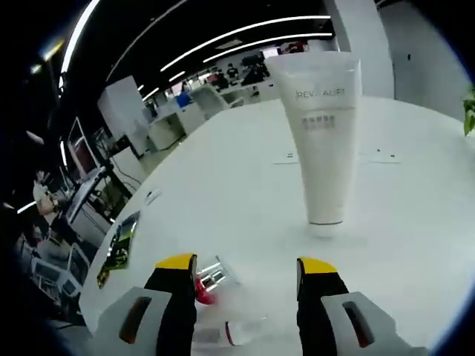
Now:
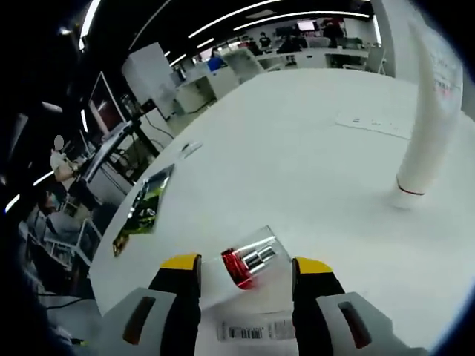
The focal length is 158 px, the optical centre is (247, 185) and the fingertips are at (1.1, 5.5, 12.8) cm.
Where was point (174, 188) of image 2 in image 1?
[142, 231]
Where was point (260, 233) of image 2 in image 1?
[212, 261]
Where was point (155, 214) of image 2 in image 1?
[128, 253]
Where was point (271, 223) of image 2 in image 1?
[220, 253]
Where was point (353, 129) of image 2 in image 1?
[287, 165]
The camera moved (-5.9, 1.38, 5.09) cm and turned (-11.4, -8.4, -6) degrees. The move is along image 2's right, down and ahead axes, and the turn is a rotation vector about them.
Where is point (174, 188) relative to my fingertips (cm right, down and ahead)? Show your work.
In image 1: (142, 231)
Lens distortion: too large to triangulate
Depth ≈ 26.9 cm
Right of the camera ≈ -13.4 cm
Down from the camera ≈ 0.5 cm
From the fingertips = (right, down, depth) − fingertips = (-13.4, 0.5, 26.9) − (1.1, 5.5, 12.8) = (-14.5, -5.0, 14.1) cm
Between the fingers? no
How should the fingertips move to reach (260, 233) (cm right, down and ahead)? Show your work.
In image 1: (212, 261)
Lens distortion: too large to triangulate
Depth ≈ 16.4 cm
Right of the camera ≈ 1.4 cm
Down from the camera ≈ 5.2 cm
From the fingertips = (right, down, depth) − fingertips = (1.4, 5.2, 16.4) − (1.1, 5.5, 12.8) = (0.3, -0.3, 3.6) cm
Between the fingers? no
